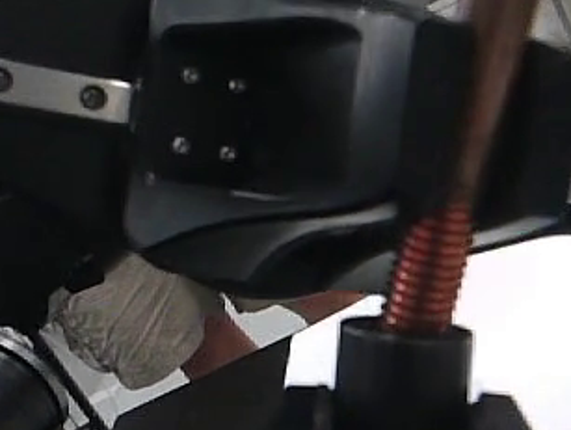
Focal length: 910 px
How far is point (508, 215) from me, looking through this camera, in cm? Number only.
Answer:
10.5
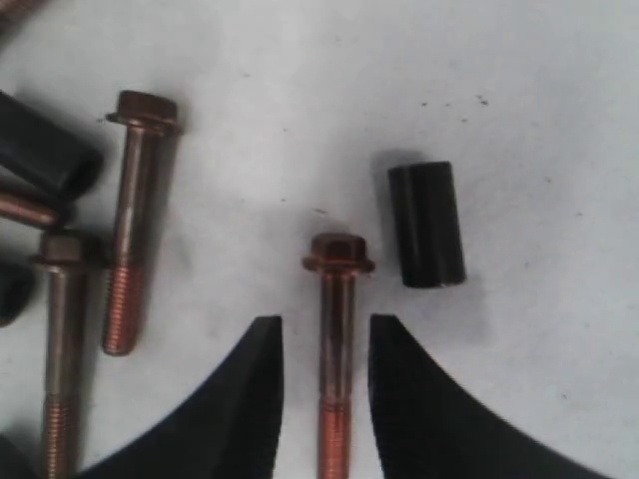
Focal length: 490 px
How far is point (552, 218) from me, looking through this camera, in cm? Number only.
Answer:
15.4
